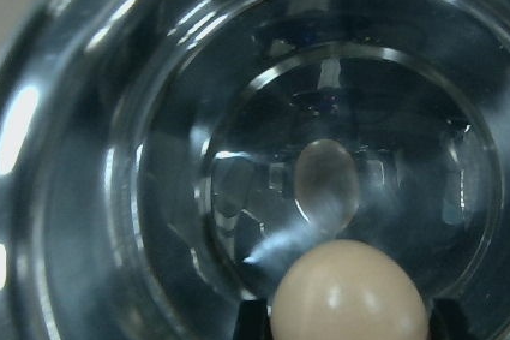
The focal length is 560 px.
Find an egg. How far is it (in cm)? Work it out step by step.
Location: (351, 321)
Endpoints: (271, 330), (427, 330)
Span in the image = 427 - 271 = 156 px
Actual span ≈ 3.8 cm
Depth = focal length · actual span / span in the image = 560 · 3.8 / 156 = 13.6 cm
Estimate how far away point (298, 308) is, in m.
0.132
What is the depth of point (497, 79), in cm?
22.1
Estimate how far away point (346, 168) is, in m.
0.239
